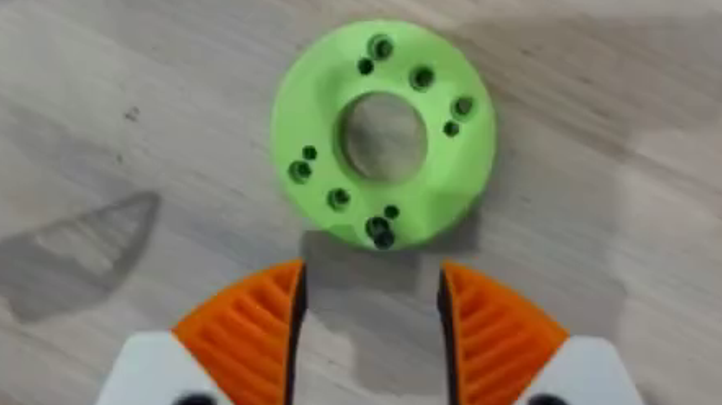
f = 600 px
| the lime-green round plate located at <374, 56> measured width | 9.0 centimetres |
